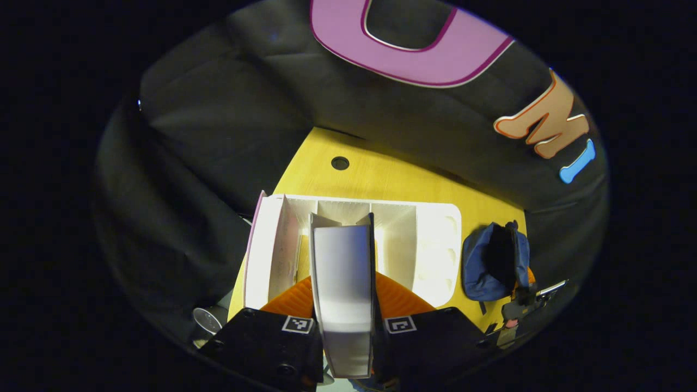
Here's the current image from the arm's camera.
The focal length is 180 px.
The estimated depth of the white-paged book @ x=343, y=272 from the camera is 9.2 centimeters.
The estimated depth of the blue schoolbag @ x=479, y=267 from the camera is 40.4 centimeters.
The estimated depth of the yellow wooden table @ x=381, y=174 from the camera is 48.6 centimeters.
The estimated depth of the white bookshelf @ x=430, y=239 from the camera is 28.3 centimeters.
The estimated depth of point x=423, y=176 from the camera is 50.7 centimeters.
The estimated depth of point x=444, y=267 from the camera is 27.4 centimeters.
